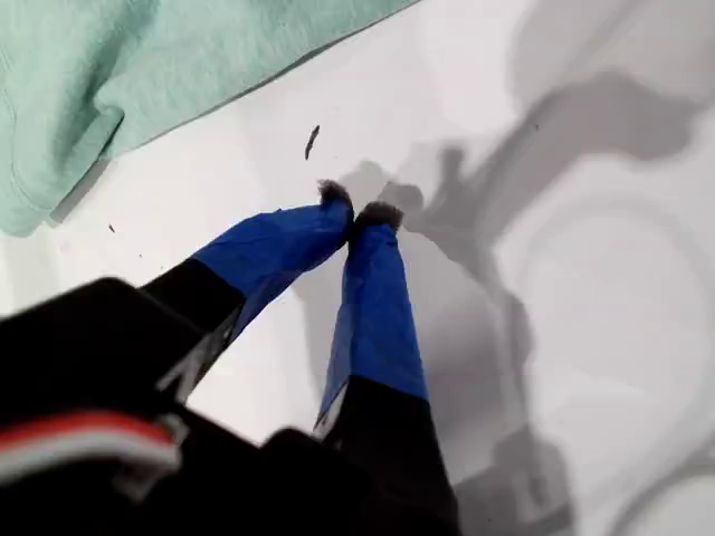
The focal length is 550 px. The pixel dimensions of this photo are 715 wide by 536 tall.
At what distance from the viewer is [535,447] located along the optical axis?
0.566 ft

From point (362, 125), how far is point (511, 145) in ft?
0.154

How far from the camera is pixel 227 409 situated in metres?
0.228

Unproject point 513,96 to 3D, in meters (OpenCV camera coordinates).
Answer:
(0.044, -0.048, 0.153)

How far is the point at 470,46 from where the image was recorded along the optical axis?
15.6cm

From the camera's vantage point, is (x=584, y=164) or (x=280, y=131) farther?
(x=280, y=131)

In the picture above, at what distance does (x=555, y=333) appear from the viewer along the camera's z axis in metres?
0.162

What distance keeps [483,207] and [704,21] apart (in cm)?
6.9

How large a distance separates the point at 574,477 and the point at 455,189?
3.76 inches

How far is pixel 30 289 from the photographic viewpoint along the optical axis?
0.886ft

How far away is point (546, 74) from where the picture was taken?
0.148 m

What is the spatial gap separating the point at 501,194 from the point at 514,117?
0.86 inches

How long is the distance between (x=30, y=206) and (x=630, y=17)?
0.770 ft

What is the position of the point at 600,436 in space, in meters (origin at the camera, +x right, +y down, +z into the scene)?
(0.073, 0.050, 0.163)

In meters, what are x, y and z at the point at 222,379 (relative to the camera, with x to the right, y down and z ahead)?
(-0.054, 0.046, 0.225)

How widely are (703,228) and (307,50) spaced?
0.123m

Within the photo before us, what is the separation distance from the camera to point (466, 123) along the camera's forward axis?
161mm

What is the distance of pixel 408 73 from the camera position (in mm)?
165

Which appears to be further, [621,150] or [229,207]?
[229,207]

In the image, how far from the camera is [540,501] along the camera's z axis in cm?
17.6

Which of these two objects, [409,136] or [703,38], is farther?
[409,136]
